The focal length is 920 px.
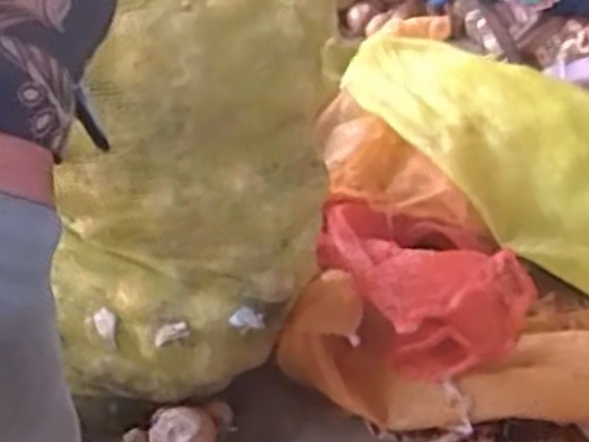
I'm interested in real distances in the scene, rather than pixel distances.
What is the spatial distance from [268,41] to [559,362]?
537 millimetres

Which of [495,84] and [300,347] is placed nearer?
[300,347]

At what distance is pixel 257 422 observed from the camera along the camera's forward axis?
3.643ft

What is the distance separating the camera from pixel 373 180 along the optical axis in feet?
4.722

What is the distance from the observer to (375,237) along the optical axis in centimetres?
130.0

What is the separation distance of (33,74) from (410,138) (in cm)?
114.2

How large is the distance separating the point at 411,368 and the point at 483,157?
16.02 inches

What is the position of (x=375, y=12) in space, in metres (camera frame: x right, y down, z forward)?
(0.202, -0.509, 2.266)

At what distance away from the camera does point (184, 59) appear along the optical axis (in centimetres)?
93.2

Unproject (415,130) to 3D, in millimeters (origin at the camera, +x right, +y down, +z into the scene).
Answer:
(189, -140, 1421)

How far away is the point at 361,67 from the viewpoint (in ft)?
5.091

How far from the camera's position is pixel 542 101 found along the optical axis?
1423mm

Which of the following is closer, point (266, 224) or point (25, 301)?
point (25, 301)

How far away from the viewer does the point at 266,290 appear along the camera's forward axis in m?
1.043

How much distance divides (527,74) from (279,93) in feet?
2.138

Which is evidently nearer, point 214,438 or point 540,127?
point 214,438

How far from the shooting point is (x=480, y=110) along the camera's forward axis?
1.431 meters

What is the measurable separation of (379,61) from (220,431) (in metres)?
0.728

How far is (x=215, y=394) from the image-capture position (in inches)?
44.14

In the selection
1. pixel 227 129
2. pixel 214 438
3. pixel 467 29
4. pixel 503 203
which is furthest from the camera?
pixel 467 29

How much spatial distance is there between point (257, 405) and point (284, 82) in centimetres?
40.7

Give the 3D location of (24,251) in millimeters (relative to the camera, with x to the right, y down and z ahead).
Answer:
(-86, 10, 297)

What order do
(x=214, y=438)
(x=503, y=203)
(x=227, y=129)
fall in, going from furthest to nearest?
(x=503, y=203)
(x=214, y=438)
(x=227, y=129)
